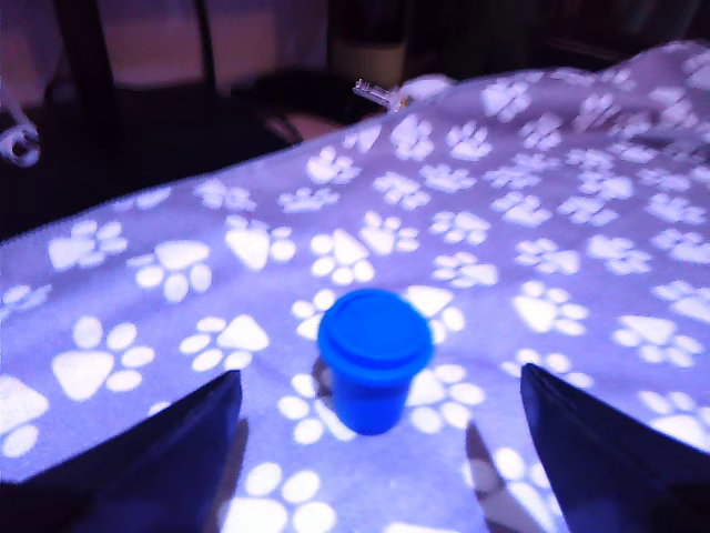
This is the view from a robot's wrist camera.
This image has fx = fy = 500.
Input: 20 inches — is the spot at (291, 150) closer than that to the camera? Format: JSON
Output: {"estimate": true}
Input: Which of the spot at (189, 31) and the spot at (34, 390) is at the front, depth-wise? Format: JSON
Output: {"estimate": "spot at (34, 390)"}
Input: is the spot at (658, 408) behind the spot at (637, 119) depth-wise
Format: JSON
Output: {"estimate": false}
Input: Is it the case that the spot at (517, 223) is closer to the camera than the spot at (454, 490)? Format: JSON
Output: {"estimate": false}
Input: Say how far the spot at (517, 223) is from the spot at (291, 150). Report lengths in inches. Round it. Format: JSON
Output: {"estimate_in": 5}
